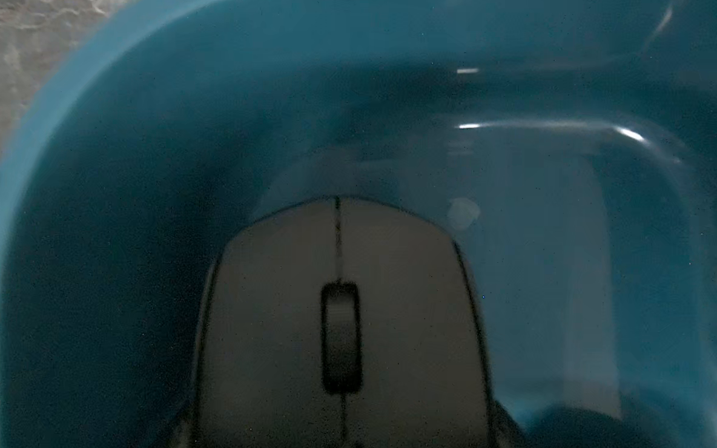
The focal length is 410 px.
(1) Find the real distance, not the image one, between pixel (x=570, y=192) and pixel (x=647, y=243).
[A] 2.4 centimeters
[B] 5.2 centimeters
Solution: [A] 2.4 centimeters
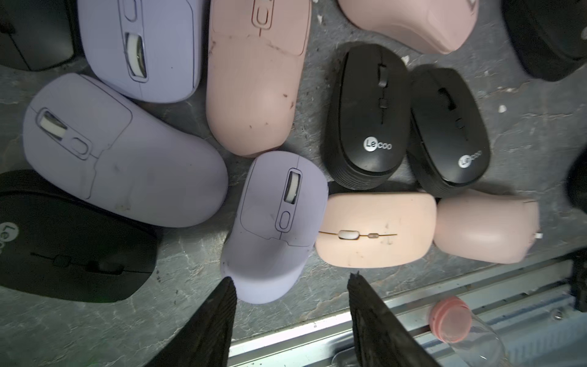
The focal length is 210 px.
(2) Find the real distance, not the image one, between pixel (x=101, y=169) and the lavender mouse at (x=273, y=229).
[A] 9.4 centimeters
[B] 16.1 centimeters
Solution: [A] 9.4 centimeters
